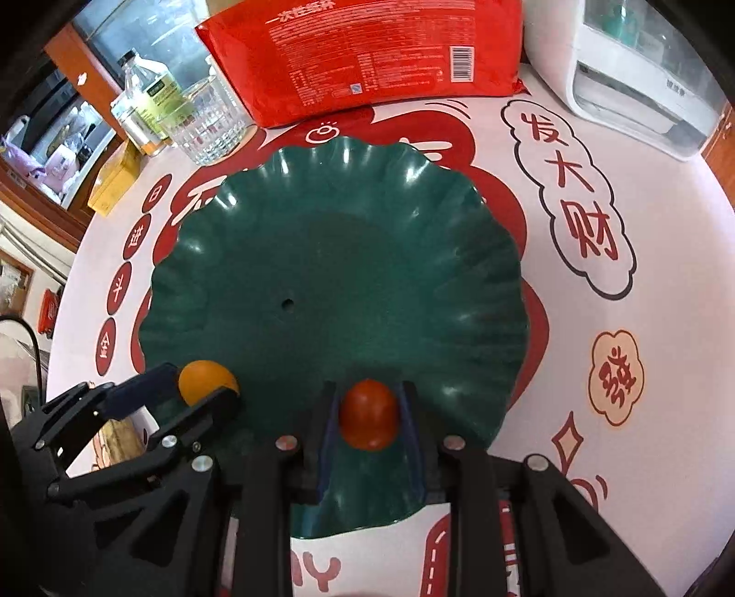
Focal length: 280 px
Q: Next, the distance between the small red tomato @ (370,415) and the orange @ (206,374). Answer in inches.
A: 3.6 in
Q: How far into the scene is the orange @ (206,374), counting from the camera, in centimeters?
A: 13.2 cm
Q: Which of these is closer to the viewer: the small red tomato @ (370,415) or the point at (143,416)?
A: The small red tomato @ (370,415)
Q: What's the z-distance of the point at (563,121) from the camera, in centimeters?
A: 17.7 cm
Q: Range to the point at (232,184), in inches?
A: 7.1 in
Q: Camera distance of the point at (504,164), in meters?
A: 0.171 m
